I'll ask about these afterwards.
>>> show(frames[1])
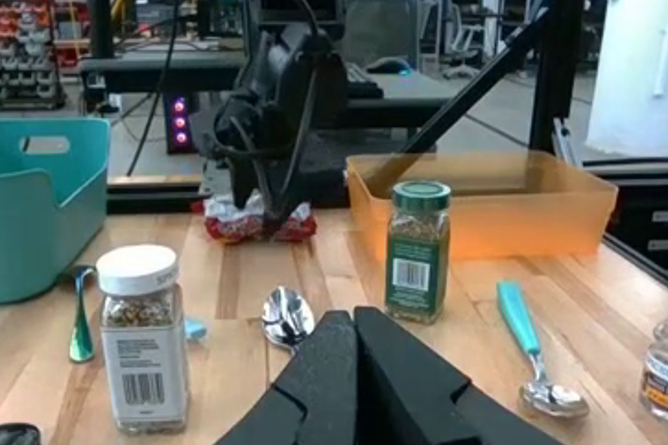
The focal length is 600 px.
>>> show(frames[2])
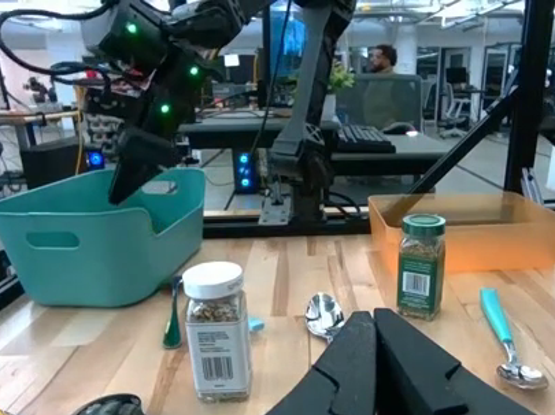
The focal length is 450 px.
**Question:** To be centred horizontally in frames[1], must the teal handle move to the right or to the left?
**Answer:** Left.

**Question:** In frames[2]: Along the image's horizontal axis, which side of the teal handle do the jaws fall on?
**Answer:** Left.

